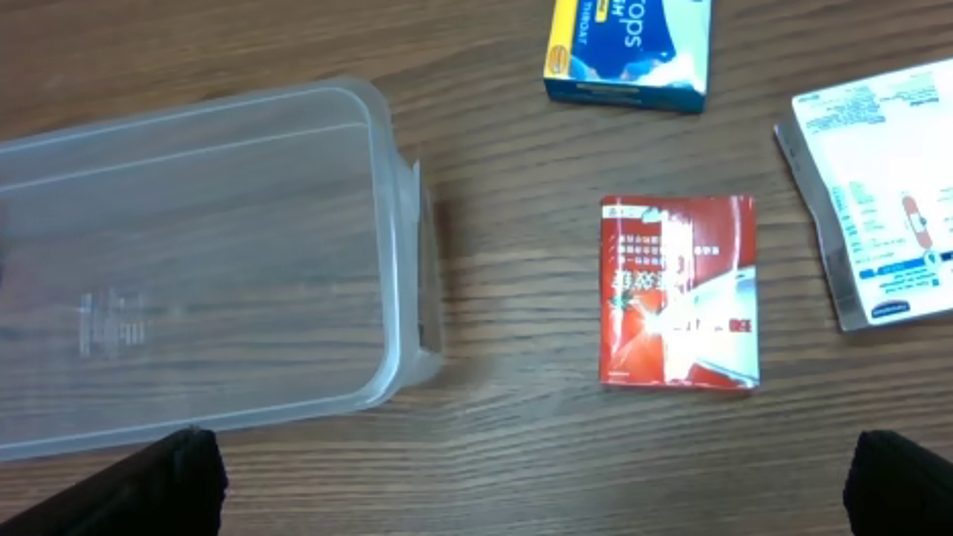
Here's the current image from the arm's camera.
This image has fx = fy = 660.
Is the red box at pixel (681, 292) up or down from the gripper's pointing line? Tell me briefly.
The gripper should go down.
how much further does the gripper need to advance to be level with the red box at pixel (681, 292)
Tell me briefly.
0.187 m from the fingertips.
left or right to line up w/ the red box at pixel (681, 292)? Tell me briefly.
Right for the red box at pixel (681, 292).
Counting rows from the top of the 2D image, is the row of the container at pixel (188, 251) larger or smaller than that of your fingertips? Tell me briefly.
The row number is smaller for the container at pixel (188, 251).
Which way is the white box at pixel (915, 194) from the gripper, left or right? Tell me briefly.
My answer: right.
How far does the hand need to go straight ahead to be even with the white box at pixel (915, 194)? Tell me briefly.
I'd say 0.194 m.
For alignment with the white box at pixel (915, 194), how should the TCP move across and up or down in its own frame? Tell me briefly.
Shift 0.167 m right and 0.034 m down.
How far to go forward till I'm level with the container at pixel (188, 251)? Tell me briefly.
It's 0.260 m.
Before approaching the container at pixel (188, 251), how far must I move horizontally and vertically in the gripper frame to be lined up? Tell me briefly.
It's 0.193 m left and 0.096 m down.
